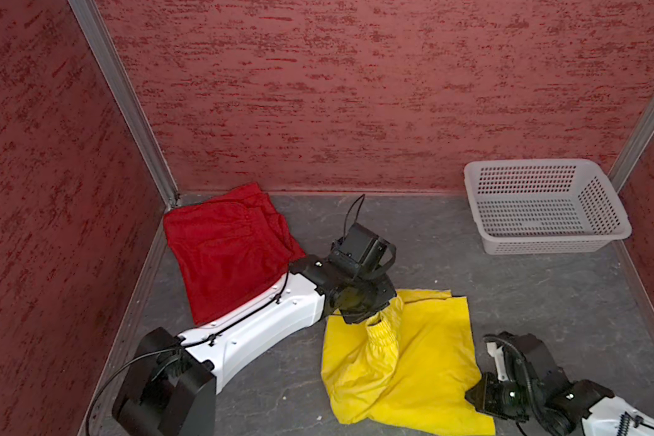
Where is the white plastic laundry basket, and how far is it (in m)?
(571, 206), 1.212 m
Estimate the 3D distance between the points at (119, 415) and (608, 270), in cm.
104.1
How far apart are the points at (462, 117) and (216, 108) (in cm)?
58.1
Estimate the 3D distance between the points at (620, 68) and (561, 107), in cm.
13.8
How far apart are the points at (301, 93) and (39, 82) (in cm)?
48.1
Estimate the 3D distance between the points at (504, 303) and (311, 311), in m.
0.58
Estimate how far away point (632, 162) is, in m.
1.17
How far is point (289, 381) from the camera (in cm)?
90.6
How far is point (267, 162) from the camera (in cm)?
119.4
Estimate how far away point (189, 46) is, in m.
0.95
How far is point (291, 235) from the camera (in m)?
1.13
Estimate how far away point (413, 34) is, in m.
0.92
